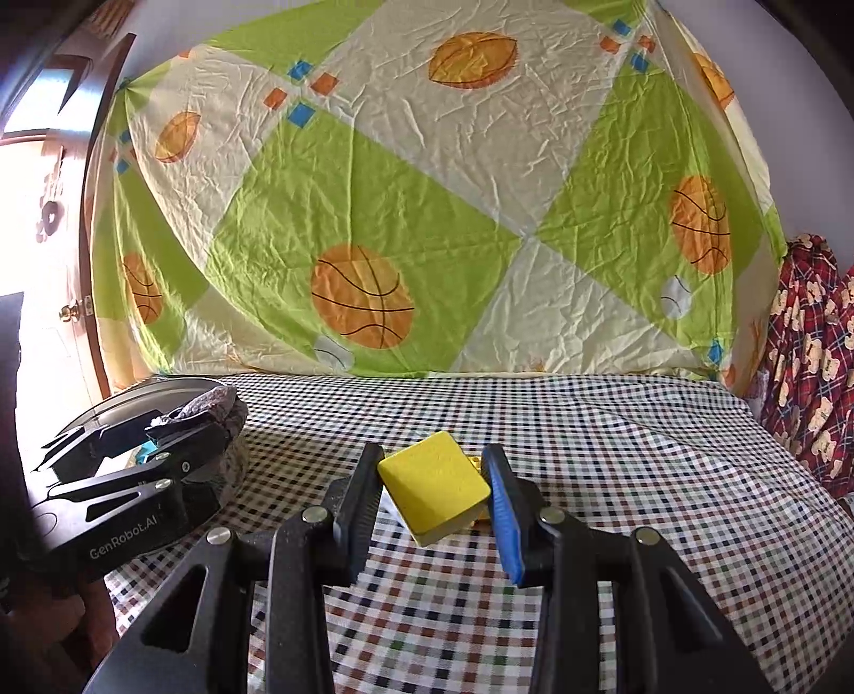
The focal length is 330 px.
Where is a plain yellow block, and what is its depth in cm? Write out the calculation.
Location: (434, 485)
Opposite edges: (397, 508), (473, 465)
Apparent size = sqrt((473 - 397)^2 + (508 - 465)^2) = 87 px
Real size: about 2.7 cm
Depth = focal length * real size / apparent size = 330 * 2.7 / 87 = 10.2 cm
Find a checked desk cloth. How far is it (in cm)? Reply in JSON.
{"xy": [677, 456], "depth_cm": 26.2}
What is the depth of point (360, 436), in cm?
35.1
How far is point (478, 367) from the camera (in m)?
0.498
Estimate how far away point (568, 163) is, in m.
0.364
